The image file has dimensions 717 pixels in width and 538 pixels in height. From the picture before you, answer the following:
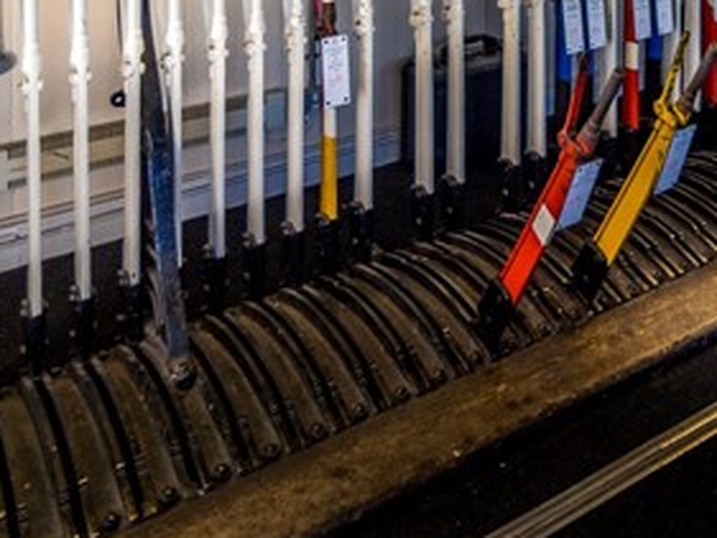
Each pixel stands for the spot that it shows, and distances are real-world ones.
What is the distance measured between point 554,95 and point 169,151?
170 centimetres

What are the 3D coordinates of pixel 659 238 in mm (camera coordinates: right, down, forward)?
(888, -89, 3235)

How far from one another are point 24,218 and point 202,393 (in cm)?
119

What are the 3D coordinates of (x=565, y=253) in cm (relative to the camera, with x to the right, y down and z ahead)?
(59, -4, 315)

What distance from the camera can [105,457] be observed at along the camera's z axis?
2368 millimetres

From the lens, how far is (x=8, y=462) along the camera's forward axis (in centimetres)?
236

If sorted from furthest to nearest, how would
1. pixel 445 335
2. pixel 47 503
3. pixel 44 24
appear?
pixel 44 24 > pixel 445 335 > pixel 47 503

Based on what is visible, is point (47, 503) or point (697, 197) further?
point (697, 197)

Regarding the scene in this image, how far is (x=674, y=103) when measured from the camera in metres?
2.68

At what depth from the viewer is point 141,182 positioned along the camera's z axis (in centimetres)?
282

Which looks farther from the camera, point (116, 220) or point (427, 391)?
point (116, 220)

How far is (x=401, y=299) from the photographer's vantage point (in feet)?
9.45

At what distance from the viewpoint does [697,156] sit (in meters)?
3.78

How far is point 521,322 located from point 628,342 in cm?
27

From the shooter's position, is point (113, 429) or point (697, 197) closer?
point (113, 429)

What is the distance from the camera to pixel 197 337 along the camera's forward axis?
2.76m

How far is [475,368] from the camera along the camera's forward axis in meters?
2.69

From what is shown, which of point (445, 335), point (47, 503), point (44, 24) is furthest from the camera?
point (44, 24)

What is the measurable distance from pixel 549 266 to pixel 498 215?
0.46 metres

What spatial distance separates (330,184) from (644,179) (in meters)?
0.89

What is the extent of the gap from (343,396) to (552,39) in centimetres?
185

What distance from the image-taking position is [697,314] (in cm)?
289

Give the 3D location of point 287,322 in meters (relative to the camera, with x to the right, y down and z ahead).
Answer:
(-0.17, 0.13, 2.79)
